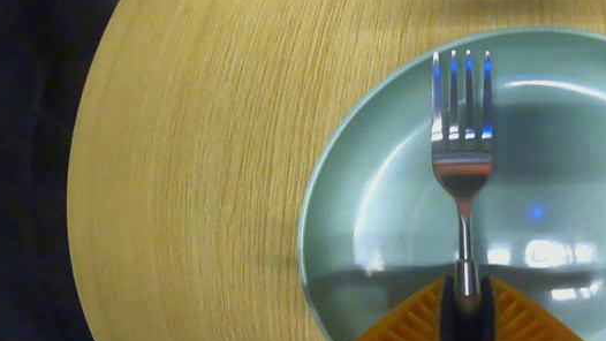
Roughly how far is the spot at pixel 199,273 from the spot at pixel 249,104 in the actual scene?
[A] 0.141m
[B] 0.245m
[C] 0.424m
[A] 0.141m
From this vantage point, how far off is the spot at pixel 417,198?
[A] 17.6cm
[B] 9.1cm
[A] 17.6cm
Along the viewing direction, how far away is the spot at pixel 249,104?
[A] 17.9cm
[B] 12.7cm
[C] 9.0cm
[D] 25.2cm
[D] 25.2cm
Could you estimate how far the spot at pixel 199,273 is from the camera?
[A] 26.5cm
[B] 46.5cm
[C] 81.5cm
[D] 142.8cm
[A] 26.5cm
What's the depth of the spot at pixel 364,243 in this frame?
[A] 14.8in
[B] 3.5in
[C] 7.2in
[C] 7.2in
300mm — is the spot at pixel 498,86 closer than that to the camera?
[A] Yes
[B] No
[A] Yes
